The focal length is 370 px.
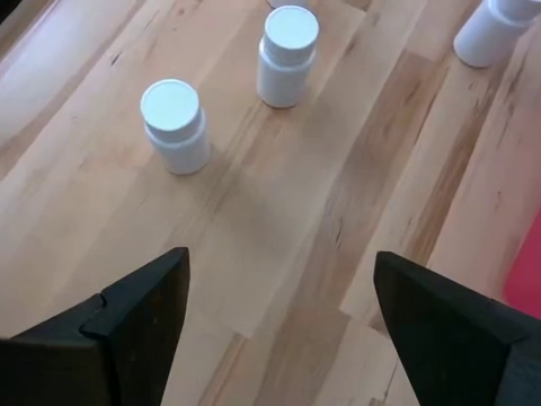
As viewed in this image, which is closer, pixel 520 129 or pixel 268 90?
pixel 268 90

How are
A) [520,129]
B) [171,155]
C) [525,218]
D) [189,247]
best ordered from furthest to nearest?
1. [520,129]
2. [525,218]
3. [189,247]
4. [171,155]

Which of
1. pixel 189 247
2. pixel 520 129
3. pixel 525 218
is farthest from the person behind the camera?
pixel 520 129

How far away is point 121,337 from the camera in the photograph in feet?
0.20

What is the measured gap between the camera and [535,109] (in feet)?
1.04

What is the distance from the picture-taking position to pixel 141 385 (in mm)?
71

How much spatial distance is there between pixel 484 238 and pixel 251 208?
0.18m

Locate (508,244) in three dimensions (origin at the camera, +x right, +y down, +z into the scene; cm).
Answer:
(18.0, 3.1, 28.1)

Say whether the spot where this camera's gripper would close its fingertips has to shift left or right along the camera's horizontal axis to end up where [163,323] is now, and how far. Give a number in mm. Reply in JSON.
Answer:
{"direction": "left", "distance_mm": 30}

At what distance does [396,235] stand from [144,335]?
0.24 metres

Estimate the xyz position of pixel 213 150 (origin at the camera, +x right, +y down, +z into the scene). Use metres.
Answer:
(-0.045, -0.041, 0.286)

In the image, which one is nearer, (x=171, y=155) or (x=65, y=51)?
(x=171, y=155)

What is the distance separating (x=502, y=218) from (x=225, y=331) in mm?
226

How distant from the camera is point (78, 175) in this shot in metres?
0.27

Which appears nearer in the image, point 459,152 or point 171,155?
point 171,155

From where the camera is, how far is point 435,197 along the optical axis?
28.8 centimetres

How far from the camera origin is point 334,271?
10.45 inches

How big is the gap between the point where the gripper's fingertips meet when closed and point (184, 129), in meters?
0.14

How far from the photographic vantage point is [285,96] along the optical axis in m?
0.28

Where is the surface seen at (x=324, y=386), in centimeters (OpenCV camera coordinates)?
(3.5, 12.2, 24.3)

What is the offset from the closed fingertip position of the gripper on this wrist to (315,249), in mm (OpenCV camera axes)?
(27, 14, 160)

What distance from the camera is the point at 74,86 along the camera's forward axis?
0.962 feet

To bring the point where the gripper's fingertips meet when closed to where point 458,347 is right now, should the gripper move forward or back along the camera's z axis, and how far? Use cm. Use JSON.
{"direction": "back", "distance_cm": 3.8}

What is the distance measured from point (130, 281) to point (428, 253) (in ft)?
0.81

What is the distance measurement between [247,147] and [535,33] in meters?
0.29

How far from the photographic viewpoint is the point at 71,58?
0.30m

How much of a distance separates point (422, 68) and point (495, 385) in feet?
1.02
